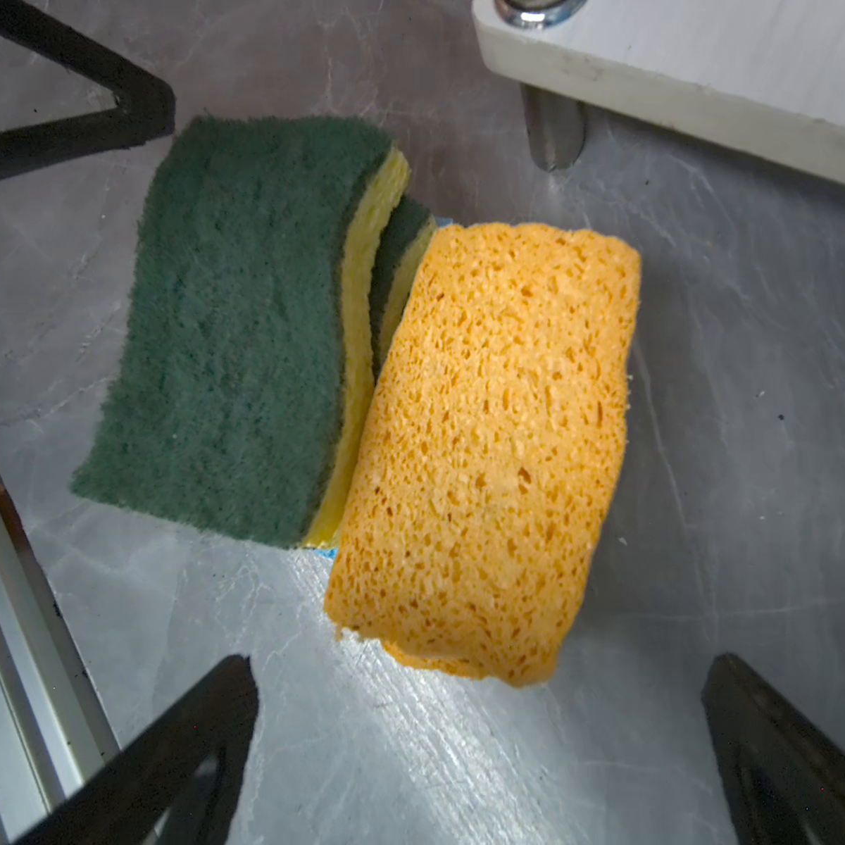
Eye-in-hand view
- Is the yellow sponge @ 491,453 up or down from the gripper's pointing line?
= Up.
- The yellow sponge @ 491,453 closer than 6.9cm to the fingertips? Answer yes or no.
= Yes.
